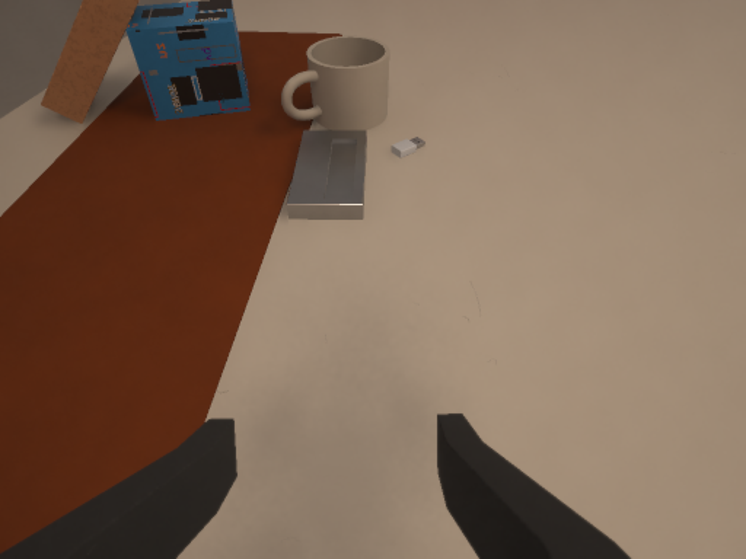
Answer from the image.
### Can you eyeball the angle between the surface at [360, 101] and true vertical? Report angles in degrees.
2

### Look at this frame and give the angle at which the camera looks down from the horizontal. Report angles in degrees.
45

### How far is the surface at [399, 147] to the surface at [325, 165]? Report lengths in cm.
7.8

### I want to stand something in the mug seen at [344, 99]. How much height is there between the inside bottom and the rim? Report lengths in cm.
5.7

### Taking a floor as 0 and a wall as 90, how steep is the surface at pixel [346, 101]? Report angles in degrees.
88

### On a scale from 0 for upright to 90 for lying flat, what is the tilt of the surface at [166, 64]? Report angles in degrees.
0

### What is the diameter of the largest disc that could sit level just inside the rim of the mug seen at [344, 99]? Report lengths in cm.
7.1

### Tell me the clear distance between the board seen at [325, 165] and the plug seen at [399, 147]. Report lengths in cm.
2.3

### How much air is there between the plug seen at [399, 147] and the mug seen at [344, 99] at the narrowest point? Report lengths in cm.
4.4

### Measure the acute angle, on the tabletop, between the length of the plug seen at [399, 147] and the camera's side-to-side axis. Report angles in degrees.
37

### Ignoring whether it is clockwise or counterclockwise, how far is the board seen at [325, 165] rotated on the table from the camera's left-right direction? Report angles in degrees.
89

